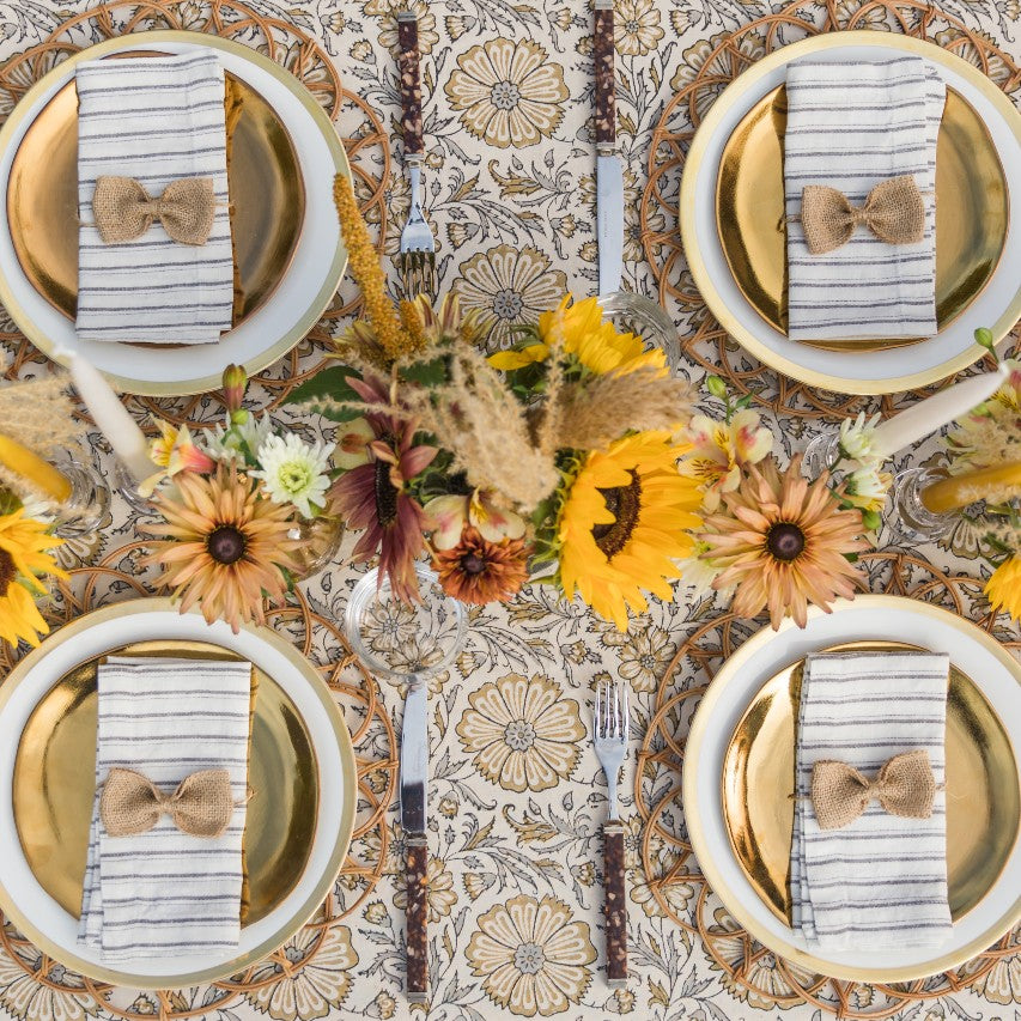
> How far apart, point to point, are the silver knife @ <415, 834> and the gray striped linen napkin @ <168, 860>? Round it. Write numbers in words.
seventeen centimetres
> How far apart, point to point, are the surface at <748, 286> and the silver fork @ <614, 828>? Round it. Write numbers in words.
thirty-nine centimetres
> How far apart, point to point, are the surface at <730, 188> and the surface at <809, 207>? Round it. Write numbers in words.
six centimetres
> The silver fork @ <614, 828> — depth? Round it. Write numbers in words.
ninety-six centimetres
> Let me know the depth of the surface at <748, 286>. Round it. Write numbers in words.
ninety-six centimetres
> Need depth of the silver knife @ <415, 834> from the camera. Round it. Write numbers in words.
ninety-five centimetres
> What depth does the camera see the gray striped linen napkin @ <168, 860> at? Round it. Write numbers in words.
ninety-three centimetres
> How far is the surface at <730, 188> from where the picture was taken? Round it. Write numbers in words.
ninety-six centimetres
